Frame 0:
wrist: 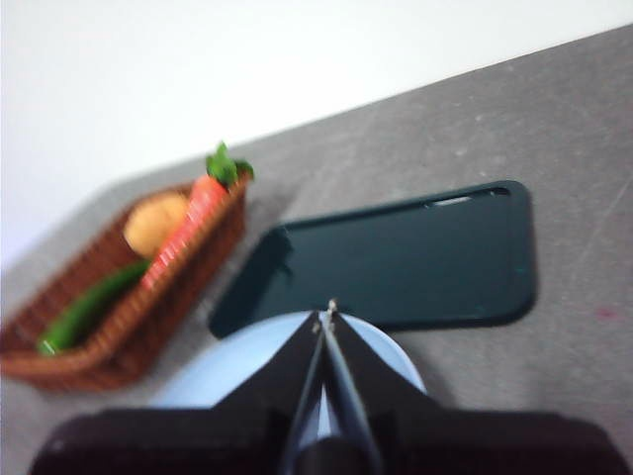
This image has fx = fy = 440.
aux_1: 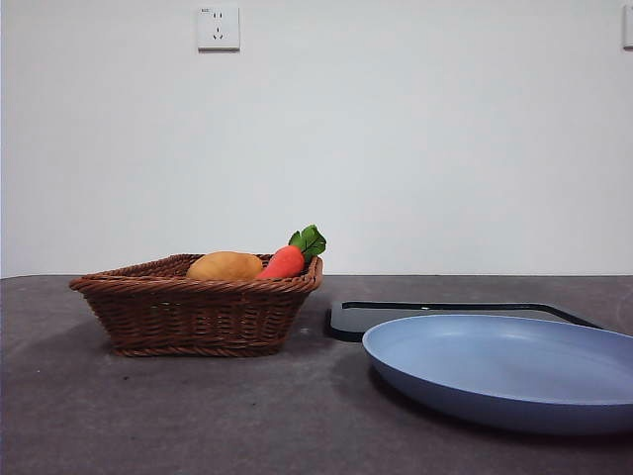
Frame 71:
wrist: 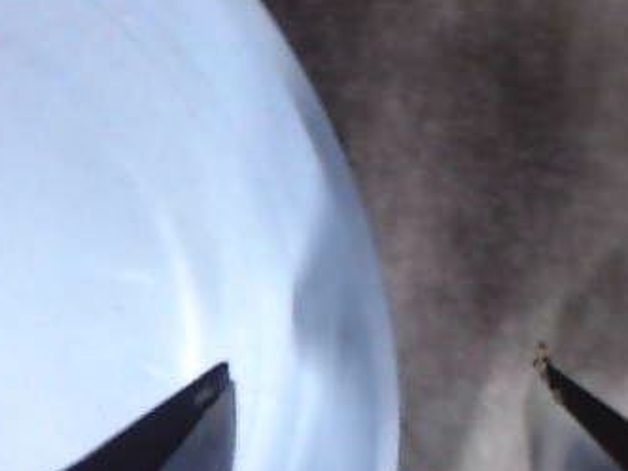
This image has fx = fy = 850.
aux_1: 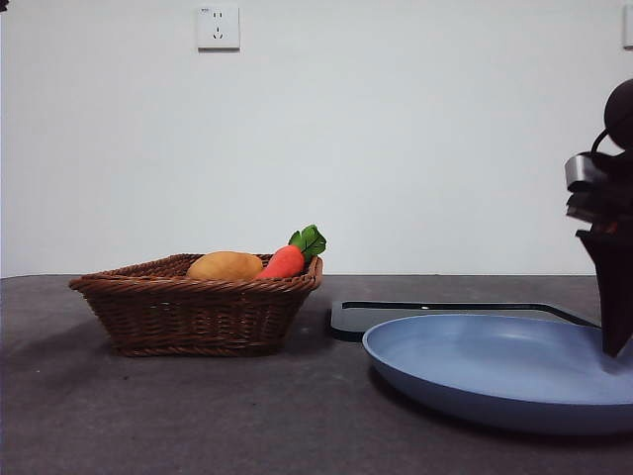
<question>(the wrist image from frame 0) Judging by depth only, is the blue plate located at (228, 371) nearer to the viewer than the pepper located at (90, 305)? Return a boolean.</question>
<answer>true</answer>
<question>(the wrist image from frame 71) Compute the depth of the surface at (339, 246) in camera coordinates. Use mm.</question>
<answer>131</answer>
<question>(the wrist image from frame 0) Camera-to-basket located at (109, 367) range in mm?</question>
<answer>335</answer>
